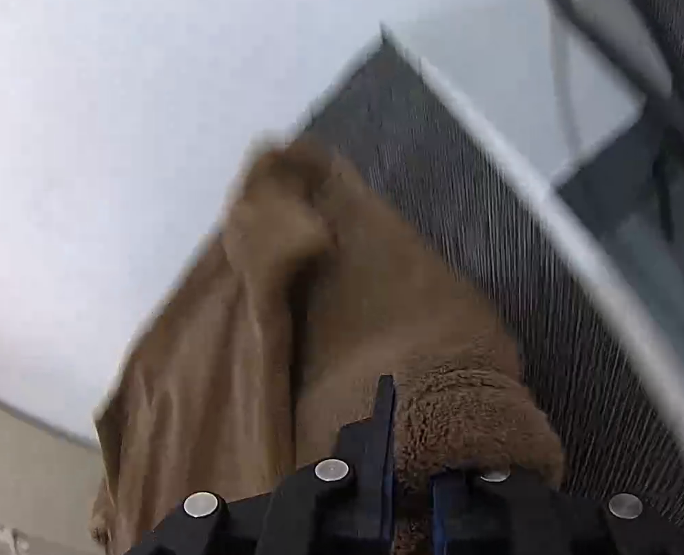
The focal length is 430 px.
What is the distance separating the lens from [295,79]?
1.828ft

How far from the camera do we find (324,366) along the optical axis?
10.20 inches

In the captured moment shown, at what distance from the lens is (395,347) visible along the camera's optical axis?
8.43 inches

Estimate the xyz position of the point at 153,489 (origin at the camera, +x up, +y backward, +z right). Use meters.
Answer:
(-0.231, -0.395, -0.216)

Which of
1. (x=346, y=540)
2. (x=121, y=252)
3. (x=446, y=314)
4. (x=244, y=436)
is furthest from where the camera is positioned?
(x=121, y=252)

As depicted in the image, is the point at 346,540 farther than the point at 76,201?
No

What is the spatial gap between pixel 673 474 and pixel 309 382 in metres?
0.209

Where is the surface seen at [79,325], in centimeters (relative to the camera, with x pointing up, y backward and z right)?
(-10.8, -81.7, -59.4)

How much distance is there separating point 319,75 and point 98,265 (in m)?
0.537

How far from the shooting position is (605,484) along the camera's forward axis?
122mm

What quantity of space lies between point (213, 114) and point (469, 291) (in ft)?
1.685

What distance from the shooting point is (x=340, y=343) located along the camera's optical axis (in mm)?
257

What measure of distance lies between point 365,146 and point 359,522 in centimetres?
36.3

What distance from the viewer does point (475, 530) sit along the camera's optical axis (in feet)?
0.202

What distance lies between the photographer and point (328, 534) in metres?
0.064

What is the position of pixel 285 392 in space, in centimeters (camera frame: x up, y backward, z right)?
(-7.6, -27.6, -3.9)

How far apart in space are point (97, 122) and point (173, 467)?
0.496 meters

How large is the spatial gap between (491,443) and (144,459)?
49.1 centimetres

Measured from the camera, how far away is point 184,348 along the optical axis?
1.566 ft

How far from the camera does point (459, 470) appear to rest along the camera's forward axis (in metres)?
0.078

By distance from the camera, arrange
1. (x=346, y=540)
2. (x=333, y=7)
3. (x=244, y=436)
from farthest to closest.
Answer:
(x=333, y=7), (x=244, y=436), (x=346, y=540)

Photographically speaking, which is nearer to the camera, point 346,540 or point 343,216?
point 346,540

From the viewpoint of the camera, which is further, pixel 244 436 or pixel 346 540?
pixel 244 436
